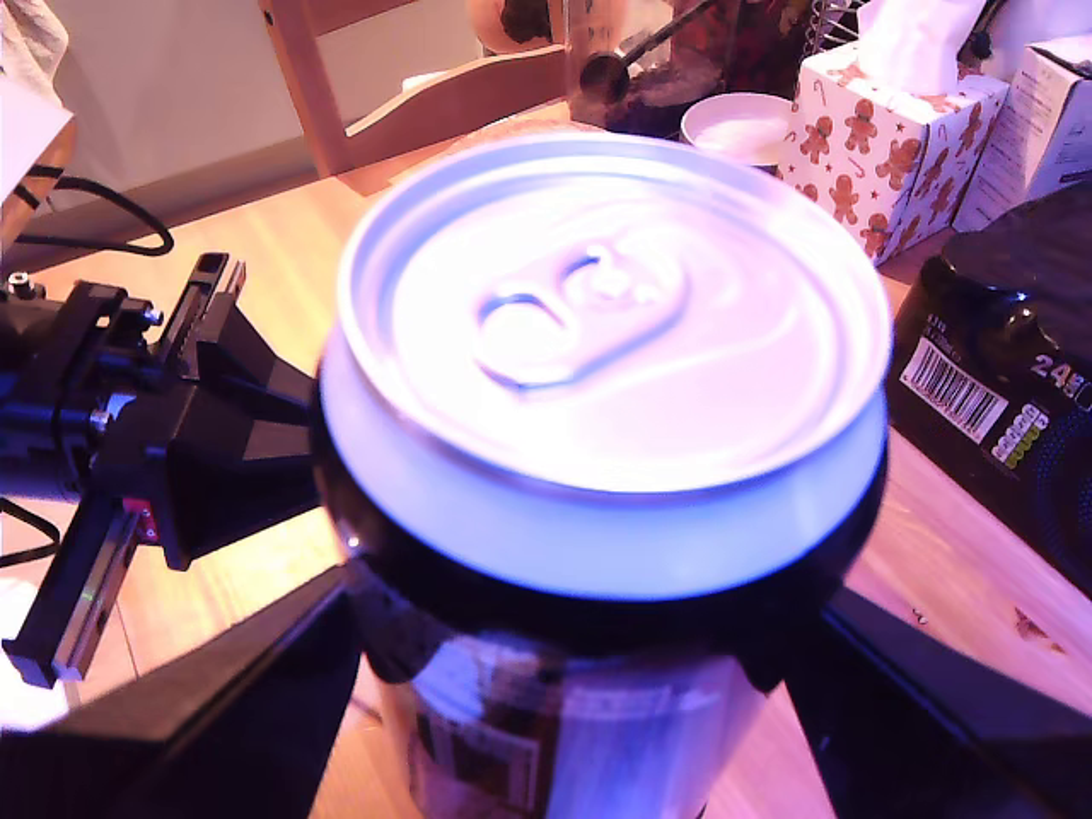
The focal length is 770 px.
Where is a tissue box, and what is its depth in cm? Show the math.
Pixel: (881, 154)
Edges: (787, 135), (968, 178)
Size in the image = sqrt((968 - 787)^2 + (178 - 135)^2) = 186 px
True size: about 13.8 cm
Distance from the camera = focal length * true size / size in the image = 770 * 13.8 / 186 = 57.1 cm
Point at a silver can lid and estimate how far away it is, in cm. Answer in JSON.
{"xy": [601, 314], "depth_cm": 8.7}
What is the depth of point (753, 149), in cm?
69.5
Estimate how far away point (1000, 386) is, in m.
0.418
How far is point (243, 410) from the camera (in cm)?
23.8
